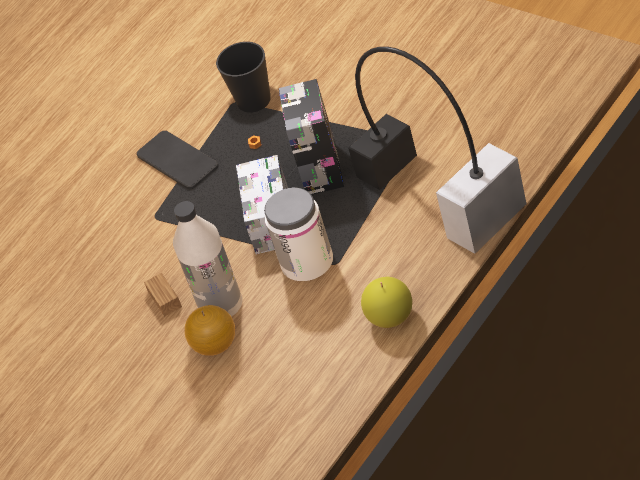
Input: How far from the camera would you say the box seen at (311,137) is?
Output: roughly 3.03 metres
Input: Work out how far the point at (543,452) is from the camera's viewpoint.
Output: roughly 2.89 metres
Input: Give me the depth of the point at (155,67).
Output: roughly 3.41 metres
Input: Looking at this photo, what's the depth of the block seen at (163,294)?
Output: roughly 3.02 metres
Input: What's the z-distance of the cup seen at (245,75) from the camera?
Output: roughly 3.20 metres
Input: dist the phone seen at (177,159) to the block seen at (163,294)?
Output: roughly 0.30 metres
Input: Taking 2 metres as the threshold, is the phone seen at (177,159) beyond it from the camera? True or false?
Output: true
Input: How far from the box seen at (311,137) is the point at (543,452)?
Output: roughly 0.60 metres
